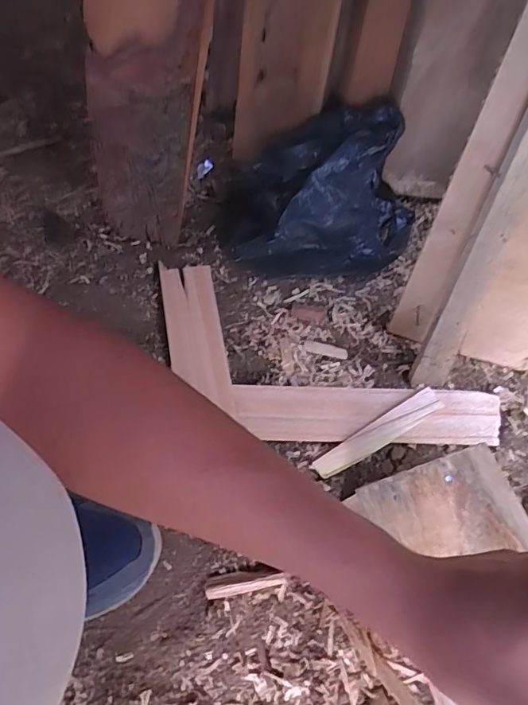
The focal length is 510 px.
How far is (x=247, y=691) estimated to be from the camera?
0.434 metres

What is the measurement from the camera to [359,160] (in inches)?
21.26

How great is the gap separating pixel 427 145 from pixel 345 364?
0.895 feet

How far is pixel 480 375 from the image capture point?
56.1 centimetres

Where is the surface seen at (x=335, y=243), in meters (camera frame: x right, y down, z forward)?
(0.082, -0.125, 0.585)

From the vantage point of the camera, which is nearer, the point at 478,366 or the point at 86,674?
the point at 86,674

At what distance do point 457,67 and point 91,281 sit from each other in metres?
0.463

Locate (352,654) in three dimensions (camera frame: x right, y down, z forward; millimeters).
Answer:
(77, 263, 444)

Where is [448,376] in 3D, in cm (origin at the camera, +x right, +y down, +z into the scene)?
(20.1, 2.6, 55.5)

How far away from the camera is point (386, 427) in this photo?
0.517 meters

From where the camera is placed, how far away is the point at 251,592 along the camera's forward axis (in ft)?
1.521

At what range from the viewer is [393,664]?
439 millimetres

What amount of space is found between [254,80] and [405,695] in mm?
649

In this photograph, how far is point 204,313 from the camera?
557 millimetres

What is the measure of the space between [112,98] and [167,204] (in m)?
0.118

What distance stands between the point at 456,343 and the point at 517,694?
1.123ft

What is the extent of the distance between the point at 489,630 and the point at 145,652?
1.063 feet

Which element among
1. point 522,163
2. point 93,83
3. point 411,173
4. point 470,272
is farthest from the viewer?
point 411,173

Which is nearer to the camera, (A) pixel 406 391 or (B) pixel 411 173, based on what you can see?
(A) pixel 406 391

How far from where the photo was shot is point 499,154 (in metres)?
0.438

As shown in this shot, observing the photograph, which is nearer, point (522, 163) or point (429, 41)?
point (522, 163)

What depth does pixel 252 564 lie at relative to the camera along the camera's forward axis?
47.5cm

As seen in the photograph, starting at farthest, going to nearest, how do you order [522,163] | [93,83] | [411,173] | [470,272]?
[411,173] → [93,83] → [470,272] → [522,163]
